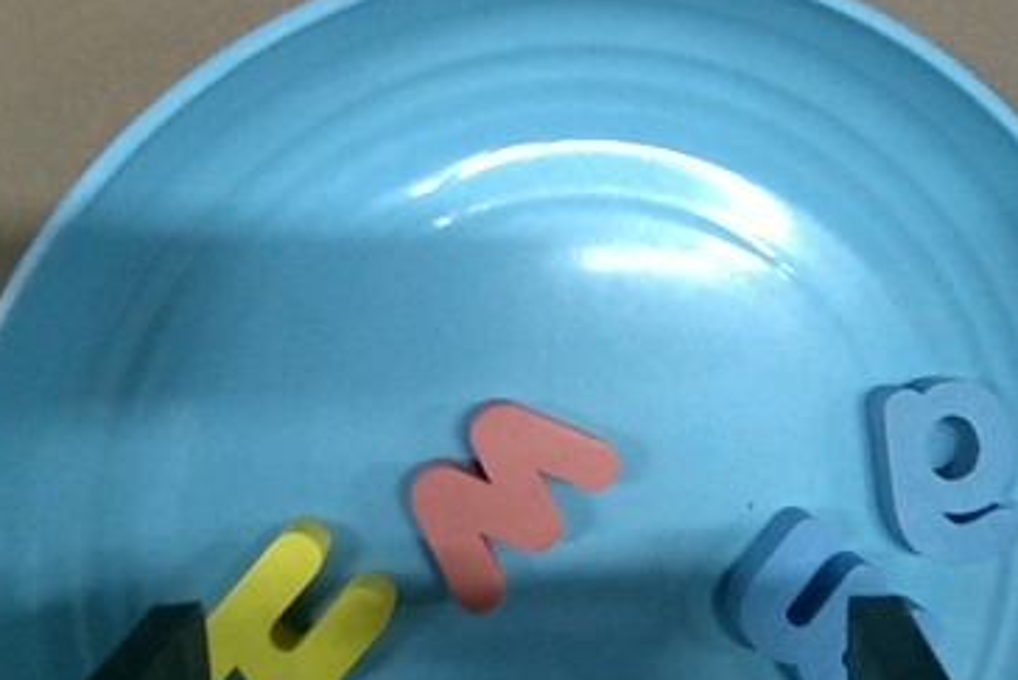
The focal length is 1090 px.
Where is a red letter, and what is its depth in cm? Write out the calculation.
Position in the image: (510, 496)
Edges: (435, 560), (566, 422)
Apparent size = √((566 - 435)² + (560 - 422)²) = 190 px
True size ≈ 3.1 cm
Distance = focal length · true size / apparent size = 1090 · 3.1 / 190 = 17.8 cm
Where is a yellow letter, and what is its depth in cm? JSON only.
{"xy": [289, 670], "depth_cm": 17.5}
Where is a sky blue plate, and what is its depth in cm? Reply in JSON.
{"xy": [543, 163], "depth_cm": 18.4}
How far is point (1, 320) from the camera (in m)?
0.152
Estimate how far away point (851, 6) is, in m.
0.168
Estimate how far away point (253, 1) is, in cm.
18.3
